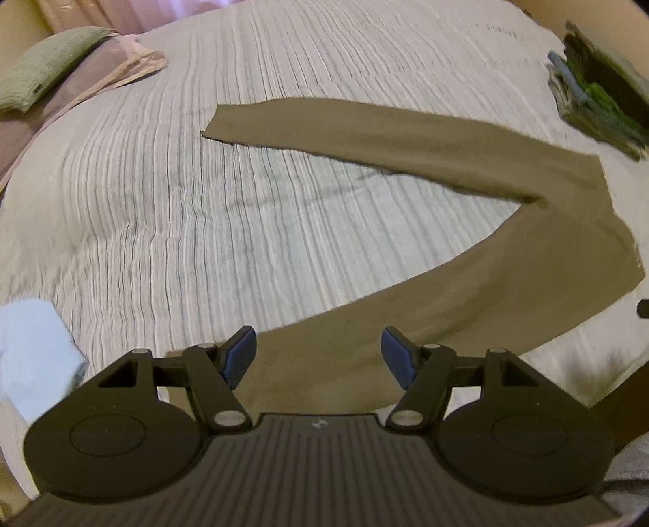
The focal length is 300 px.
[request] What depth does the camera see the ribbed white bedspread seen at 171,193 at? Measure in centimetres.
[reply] ~45.9 cm
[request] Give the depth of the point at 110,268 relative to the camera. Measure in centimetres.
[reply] ~41.3 cm
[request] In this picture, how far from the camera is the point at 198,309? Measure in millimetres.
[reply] ~376 mm
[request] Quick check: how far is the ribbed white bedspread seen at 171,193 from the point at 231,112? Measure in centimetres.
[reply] ~20.9 cm
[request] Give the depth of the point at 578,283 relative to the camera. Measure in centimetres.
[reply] ~32.2 cm
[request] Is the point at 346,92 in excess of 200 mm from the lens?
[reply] yep
